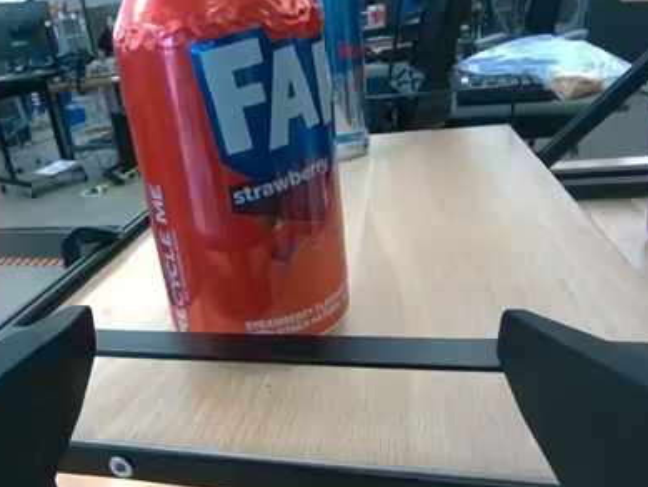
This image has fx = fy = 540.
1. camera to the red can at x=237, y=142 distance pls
6.8 in.
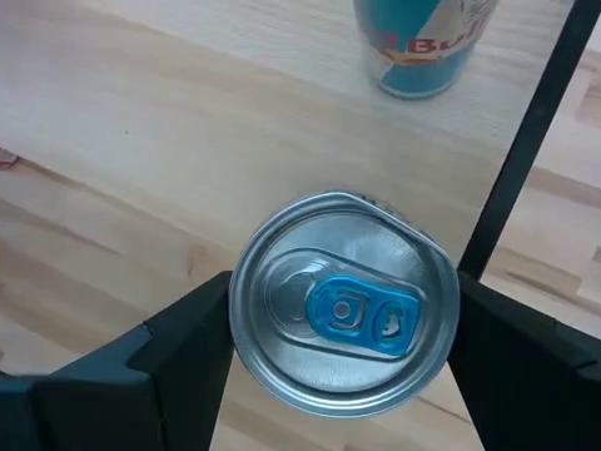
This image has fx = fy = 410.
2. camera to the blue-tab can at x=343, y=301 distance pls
3.6 in.
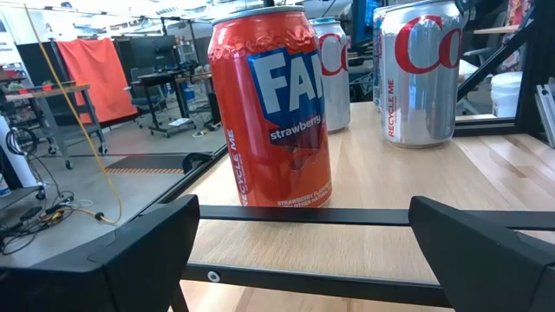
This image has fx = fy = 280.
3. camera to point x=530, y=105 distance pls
24.5 in.
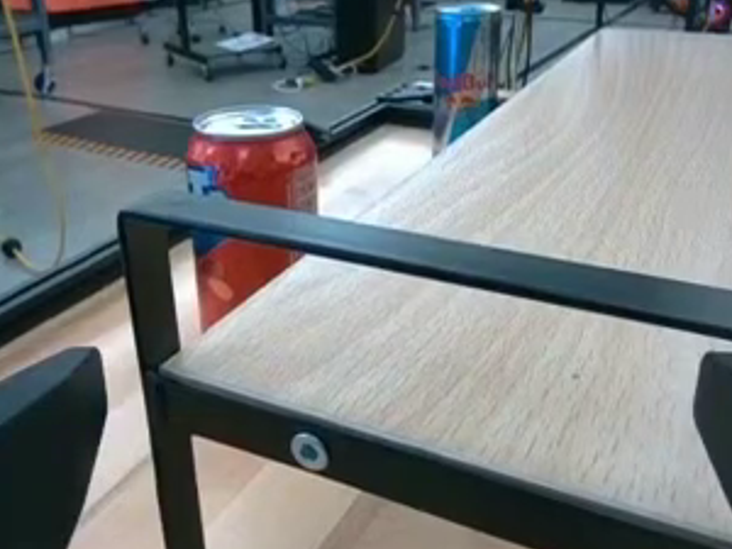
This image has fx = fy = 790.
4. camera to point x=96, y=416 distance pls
4.1 in.
